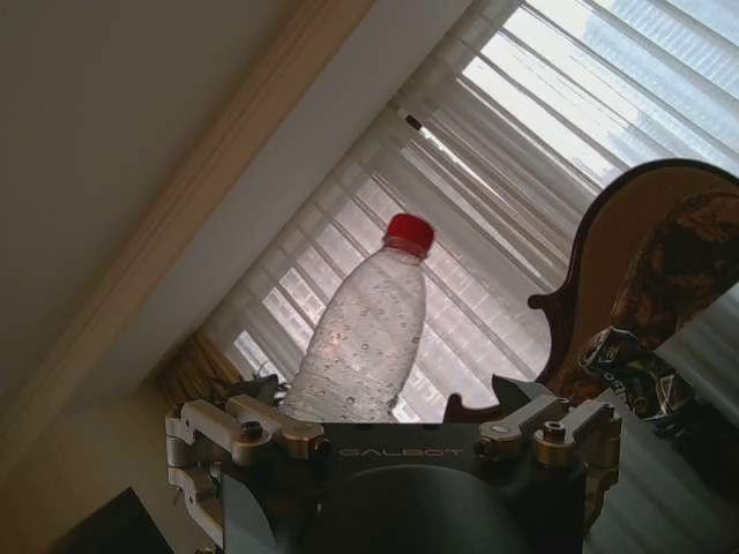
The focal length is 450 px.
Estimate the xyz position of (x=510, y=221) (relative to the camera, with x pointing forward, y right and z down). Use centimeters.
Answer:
(248.7, 81.0, -32.4)

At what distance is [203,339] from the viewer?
3.066 m

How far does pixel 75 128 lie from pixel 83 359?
1.343m

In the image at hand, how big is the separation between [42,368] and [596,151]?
3209mm

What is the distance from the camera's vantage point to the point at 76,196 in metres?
1.776

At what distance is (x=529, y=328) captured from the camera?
2.429 m

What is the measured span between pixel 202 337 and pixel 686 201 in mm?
2762

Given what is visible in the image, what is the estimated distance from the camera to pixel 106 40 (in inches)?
55.66

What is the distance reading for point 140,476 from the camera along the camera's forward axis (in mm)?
2593

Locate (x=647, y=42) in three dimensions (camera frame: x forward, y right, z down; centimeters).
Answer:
(225.8, 143.0, -120.0)

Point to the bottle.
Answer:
(364, 339)

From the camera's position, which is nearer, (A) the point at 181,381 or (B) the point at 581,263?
(B) the point at 581,263

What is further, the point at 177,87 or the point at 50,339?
the point at 50,339

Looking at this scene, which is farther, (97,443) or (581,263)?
(97,443)

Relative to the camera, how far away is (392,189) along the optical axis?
2730mm

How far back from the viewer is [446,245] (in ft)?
8.499

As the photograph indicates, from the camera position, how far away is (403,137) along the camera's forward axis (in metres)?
2.716

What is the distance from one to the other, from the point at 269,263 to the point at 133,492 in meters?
1.501
